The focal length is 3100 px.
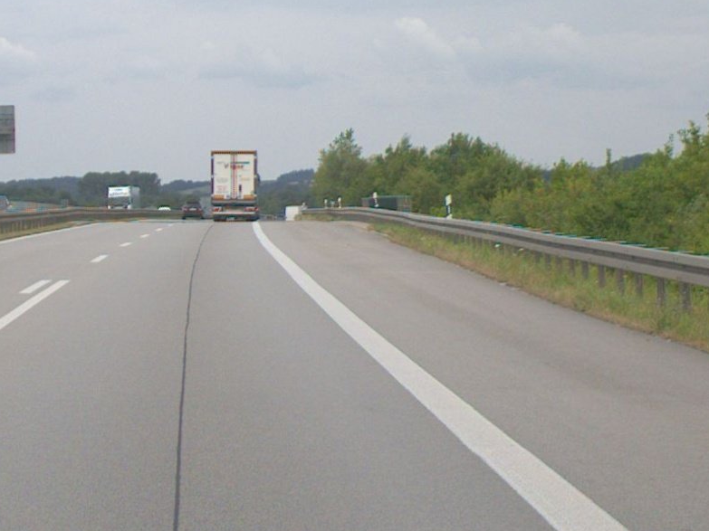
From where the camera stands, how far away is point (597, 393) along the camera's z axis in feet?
74.1

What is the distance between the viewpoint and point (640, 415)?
20420 millimetres

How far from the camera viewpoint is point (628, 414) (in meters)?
20.3

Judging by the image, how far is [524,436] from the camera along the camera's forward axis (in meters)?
18.7

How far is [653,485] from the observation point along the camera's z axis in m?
15.8
